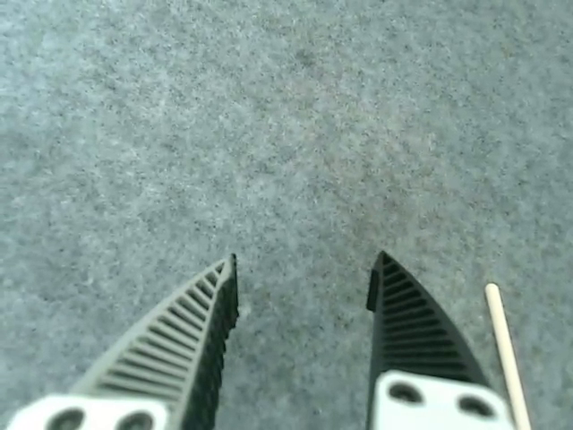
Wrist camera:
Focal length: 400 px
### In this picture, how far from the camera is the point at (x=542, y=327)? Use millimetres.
It's about 187 mm away.

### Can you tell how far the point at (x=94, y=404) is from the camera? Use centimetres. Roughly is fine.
It's roughly 7 cm from the lens.

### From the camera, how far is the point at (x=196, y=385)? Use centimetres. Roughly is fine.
It's about 8 cm away.

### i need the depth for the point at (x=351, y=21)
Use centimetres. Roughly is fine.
Close to 20 cm.

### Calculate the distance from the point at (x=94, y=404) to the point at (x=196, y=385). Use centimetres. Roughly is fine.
I'd say 2 cm.

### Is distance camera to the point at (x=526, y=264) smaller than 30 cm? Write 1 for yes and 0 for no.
1

